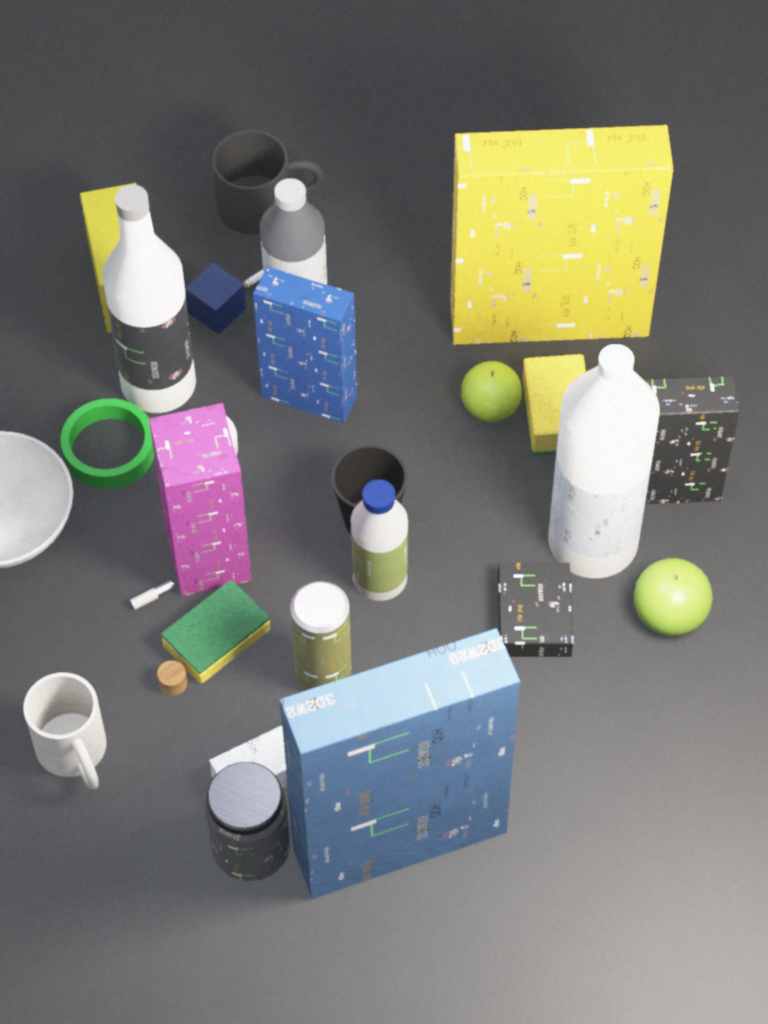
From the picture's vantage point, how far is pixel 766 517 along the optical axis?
2484 mm

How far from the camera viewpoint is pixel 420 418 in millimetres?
2547

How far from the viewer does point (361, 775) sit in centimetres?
209.5

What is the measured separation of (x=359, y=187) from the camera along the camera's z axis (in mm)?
2700

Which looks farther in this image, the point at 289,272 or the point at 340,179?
the point at 340,179

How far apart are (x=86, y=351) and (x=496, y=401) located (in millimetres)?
431

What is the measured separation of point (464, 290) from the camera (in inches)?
98.96

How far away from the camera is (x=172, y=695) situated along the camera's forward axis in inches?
93.94

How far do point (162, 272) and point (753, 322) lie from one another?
2.075ft

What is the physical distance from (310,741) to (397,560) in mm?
392

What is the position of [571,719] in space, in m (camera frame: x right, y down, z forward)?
(0.176, 0.195, 2.371)

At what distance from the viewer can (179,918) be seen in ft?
7.45

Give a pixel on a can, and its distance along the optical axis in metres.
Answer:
(320, 634), 2.276 metres

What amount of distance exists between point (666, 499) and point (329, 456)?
0.34 metres

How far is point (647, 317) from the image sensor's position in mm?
2568

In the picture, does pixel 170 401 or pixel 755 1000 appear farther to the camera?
pixel 170 401

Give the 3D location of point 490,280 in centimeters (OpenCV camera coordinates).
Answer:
(10.6, -23.0, 250.1)

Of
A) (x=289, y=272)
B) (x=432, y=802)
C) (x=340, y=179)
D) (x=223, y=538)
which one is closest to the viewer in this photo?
(x=432, y=802)
